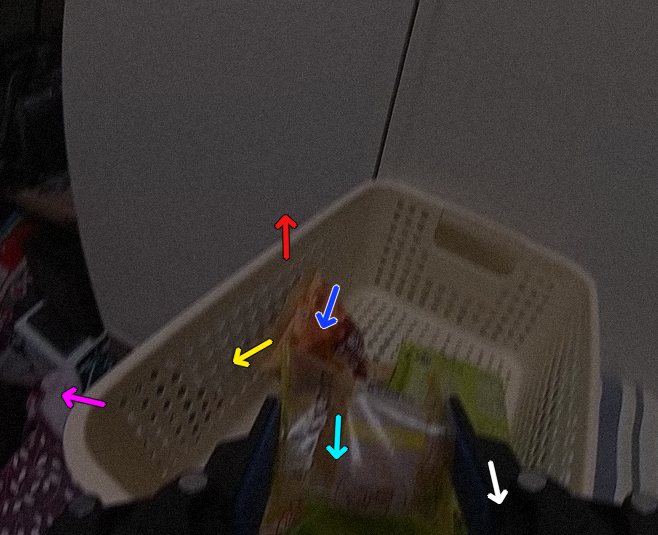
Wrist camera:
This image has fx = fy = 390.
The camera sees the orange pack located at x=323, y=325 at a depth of 0.220 meters.
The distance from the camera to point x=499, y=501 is 0.065 meters.
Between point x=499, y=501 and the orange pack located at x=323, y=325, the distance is 0.160 meters.
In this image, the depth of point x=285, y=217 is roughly 0.364 meters.
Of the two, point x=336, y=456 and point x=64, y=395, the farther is point x=64, y=395.
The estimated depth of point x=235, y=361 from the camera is 0.202 meters.
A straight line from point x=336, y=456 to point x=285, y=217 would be 0.286 meters long.
